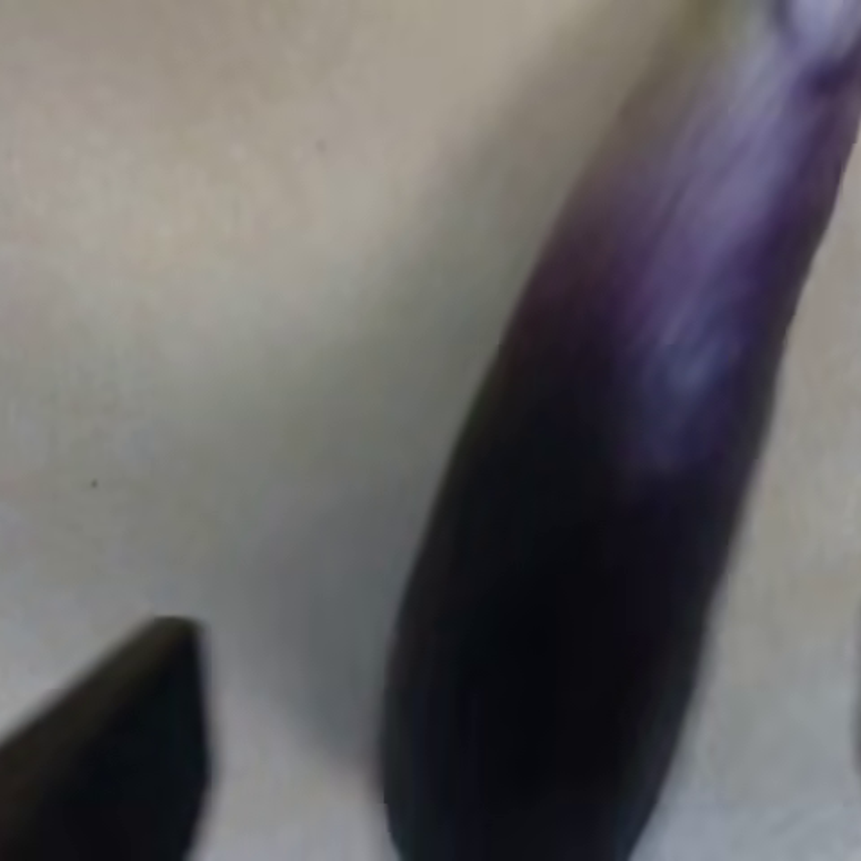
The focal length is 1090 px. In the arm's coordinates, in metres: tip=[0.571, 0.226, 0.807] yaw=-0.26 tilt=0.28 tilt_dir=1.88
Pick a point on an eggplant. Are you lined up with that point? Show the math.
Eggplant: pixel (501, 721)
Spot straight below the gripper: (557, 618)
Error right in the image ~ -0.009 m
Error up in the image ~ -0.015 m
Image right, in the arm's axes = (cos(yaw), sin(yaw)) = (cos(-0.26), sin(-0.26)) = (0.966, -0.257)
Image up, in the arm's axes = (-sin(yaw), cos(yaw)) = (0.257, 0.966)
Move = error right * image right + error up * image up = -0.009 * (0.966, -0.257) + (-0.015) * (0.257, 0.966) = (-0.013, -0.012) m
Goal = tip + move = (0.571, 0.226) + (-0.013, -0.012) = (0.558, 0.214) m
Distance to move = sqrt((-0.013)**2 + (-0.012)**2) = 0.018 m
Lined up (within 0.02 m)? 0.018 < 0.02, so yes
